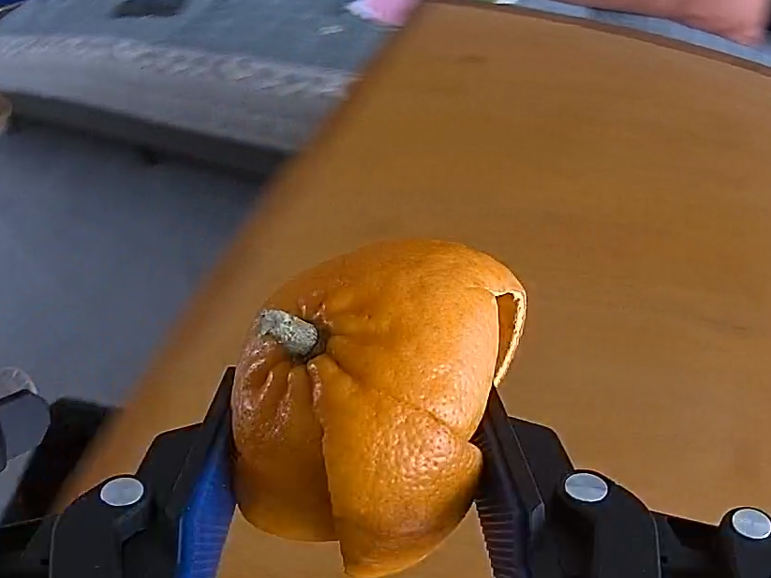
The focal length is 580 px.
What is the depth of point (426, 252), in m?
0.10
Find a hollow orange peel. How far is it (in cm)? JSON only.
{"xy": [371, 404], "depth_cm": 8.3}
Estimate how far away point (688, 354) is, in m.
0.23
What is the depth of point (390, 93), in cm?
37.8
